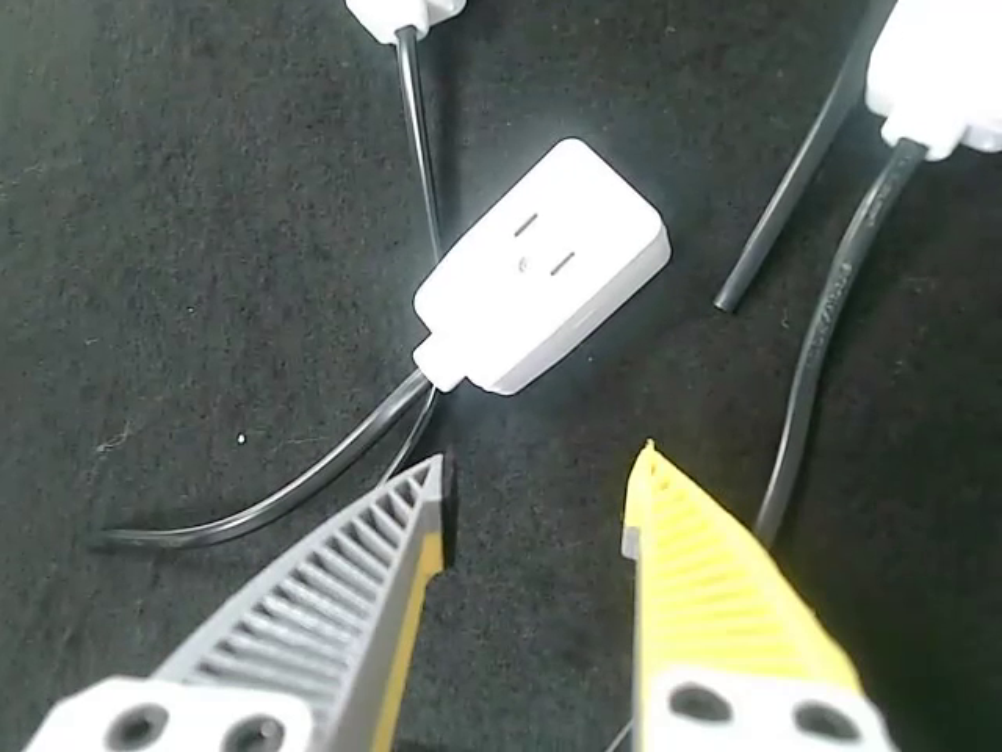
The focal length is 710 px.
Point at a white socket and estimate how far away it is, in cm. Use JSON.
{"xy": [542, 265], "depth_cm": 14.2}
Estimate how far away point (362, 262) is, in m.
0.18
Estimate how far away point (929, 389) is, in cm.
12.9
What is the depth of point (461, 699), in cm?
15.0
